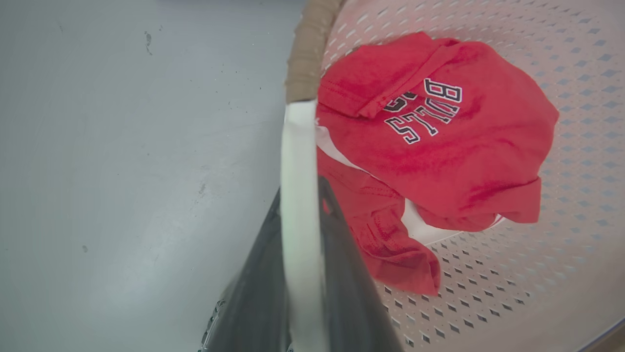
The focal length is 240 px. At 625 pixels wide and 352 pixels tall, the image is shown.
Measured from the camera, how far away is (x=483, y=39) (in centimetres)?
19.3

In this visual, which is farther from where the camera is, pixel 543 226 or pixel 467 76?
pixel 543 226

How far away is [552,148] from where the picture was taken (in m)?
0.238

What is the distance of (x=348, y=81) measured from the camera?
19.0 cm

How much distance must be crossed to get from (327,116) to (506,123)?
0.138m

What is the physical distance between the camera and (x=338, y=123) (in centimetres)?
19.6

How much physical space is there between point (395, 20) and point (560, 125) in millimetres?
210

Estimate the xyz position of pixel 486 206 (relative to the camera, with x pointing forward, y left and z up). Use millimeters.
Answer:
(195, -145, -31)

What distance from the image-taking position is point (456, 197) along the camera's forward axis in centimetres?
19.2

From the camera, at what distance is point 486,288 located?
0.682 ft

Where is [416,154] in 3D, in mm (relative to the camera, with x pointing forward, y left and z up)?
(184, -80, 11)

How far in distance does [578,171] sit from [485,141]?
132 millimetres

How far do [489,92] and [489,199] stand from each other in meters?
0.087

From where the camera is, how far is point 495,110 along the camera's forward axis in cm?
17.4

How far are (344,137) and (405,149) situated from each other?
1.87 inches

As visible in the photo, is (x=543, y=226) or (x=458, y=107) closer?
(x=458, y=107)

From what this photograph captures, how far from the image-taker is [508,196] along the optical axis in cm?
19.7

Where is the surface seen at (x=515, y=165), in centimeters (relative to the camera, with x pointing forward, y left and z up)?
(19.5, -17.0, 0.3)

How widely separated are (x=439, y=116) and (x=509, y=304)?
169 mm

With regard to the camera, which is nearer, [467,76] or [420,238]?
[467,76]

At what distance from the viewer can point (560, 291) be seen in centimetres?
19.0
